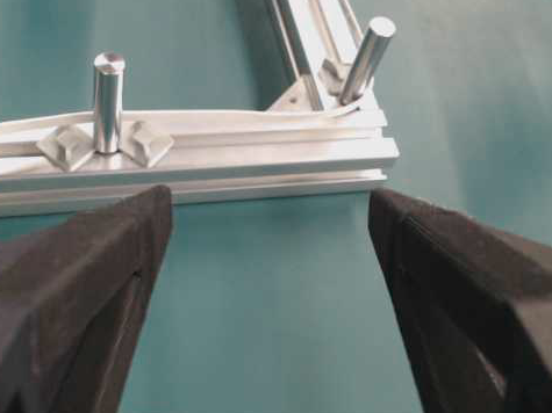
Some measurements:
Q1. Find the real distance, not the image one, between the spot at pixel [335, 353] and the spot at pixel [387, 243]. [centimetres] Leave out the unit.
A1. 19.4

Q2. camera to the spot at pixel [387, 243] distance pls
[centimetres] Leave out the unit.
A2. 15.2

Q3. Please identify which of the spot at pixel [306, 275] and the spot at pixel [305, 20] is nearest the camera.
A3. spot at pixel [306, 275]

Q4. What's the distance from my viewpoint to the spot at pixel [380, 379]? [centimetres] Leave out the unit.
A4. 33.5

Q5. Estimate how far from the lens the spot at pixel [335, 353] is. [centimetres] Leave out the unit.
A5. 33.7

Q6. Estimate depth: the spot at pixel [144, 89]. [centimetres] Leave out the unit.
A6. 39.9

